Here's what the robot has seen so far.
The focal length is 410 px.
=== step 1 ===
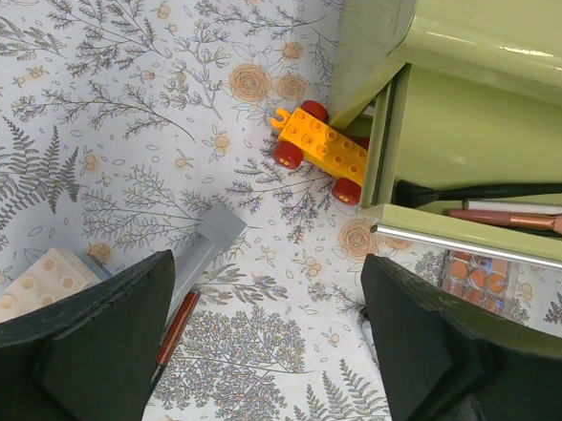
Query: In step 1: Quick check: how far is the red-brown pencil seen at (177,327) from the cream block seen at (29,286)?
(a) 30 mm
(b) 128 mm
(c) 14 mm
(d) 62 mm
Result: b
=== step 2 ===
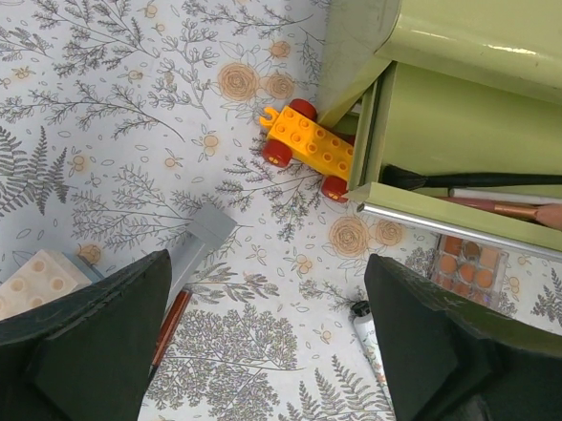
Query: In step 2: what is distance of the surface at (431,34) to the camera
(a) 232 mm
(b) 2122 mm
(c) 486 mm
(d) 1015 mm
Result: a
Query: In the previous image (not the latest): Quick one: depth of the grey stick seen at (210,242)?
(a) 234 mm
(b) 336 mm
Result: b
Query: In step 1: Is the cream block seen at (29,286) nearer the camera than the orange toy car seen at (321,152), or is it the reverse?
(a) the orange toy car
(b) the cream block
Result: b
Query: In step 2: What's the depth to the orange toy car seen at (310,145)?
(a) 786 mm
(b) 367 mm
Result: b
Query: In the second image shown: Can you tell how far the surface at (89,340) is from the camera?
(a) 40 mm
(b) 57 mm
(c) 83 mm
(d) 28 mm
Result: c
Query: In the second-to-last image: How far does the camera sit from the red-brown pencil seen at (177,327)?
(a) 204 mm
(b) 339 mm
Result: b
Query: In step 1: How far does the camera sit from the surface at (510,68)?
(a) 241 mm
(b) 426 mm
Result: a
